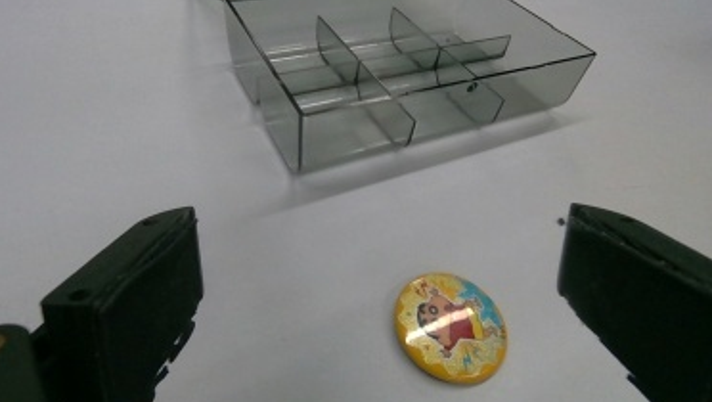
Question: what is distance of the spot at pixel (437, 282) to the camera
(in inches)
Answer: Close to 6.8 inches.

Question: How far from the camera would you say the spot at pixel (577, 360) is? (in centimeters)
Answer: 16.3 centimeters or so.

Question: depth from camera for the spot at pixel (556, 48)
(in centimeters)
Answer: About 25.8 centimeters.

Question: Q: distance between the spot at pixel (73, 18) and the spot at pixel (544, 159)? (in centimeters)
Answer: About 33.2 centimeters apart.

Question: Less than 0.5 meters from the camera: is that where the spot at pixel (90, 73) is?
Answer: yes

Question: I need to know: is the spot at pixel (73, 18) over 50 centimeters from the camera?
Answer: no

